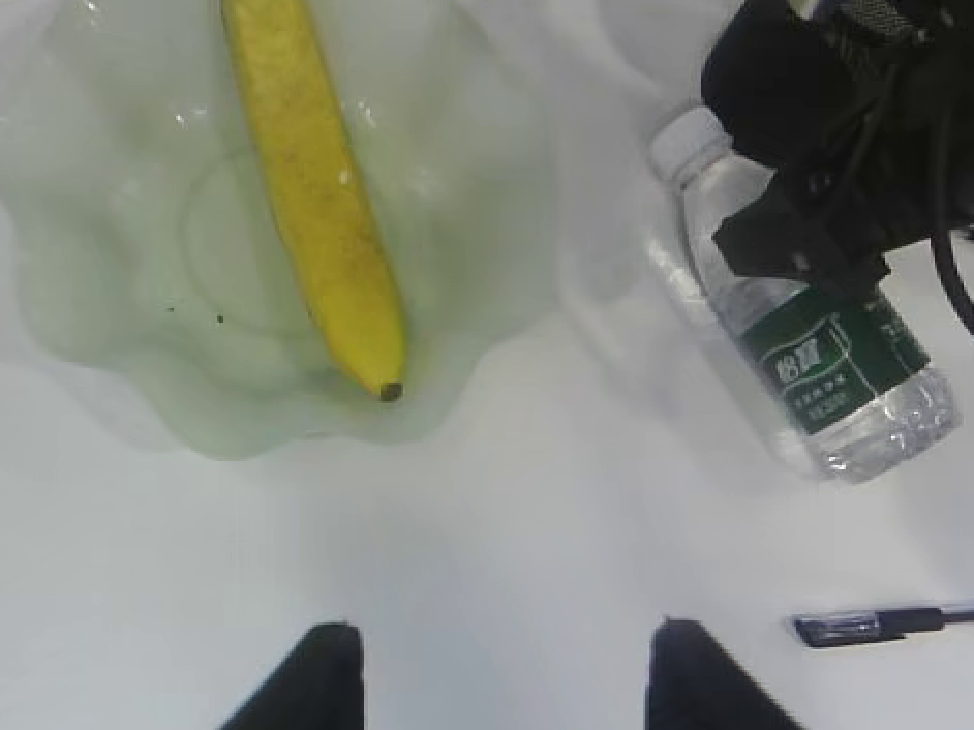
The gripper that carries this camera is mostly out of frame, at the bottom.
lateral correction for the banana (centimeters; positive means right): -7.5
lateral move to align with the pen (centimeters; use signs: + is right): +19.8
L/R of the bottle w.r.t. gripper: right
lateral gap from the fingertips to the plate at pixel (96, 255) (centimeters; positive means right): -15.9
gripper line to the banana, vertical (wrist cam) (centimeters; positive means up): +2.1
